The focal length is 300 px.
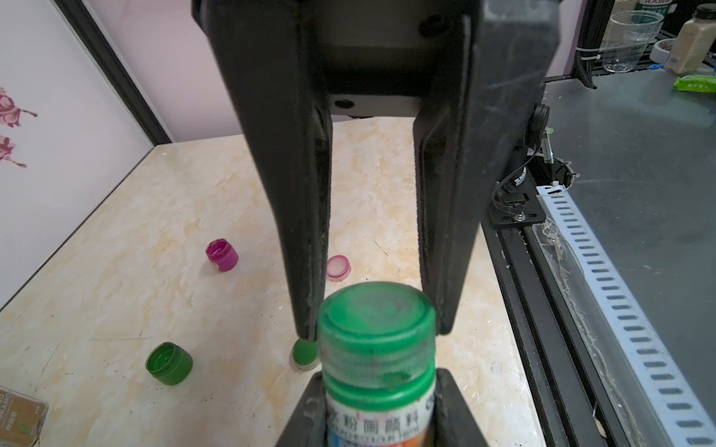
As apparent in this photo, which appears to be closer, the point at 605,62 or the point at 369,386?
the point at 369,386

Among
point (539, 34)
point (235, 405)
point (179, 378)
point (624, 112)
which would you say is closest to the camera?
point (539, 34)

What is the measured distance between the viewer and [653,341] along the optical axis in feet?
0.916

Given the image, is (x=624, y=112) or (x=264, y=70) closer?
(x=264, y=70)

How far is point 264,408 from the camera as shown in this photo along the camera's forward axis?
1.027 feet

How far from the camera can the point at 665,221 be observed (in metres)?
0.364

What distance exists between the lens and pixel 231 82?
0.068 meters

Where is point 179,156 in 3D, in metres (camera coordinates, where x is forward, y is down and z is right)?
(0.727, -0.146, -0.410)

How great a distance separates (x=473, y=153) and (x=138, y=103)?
36.16 inches

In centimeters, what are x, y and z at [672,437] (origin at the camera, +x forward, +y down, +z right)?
(23.2, 16.2, 25.4)

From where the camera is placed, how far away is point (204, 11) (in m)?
0.064

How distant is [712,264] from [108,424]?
2.198 ft

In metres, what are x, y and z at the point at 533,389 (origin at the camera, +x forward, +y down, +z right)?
(0.278, 0.146, 0.165)

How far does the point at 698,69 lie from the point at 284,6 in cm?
93.9

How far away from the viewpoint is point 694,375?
0.255m

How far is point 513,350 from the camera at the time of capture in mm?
300

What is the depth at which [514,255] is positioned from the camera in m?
0.375

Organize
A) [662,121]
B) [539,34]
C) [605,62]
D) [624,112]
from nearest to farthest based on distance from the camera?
[539,34] < [662,121] < [624,112] < [605,62]

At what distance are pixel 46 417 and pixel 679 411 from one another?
0.615 metres

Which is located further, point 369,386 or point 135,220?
point 135,220

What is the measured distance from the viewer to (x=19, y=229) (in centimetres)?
54.6

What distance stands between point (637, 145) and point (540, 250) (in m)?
0.293
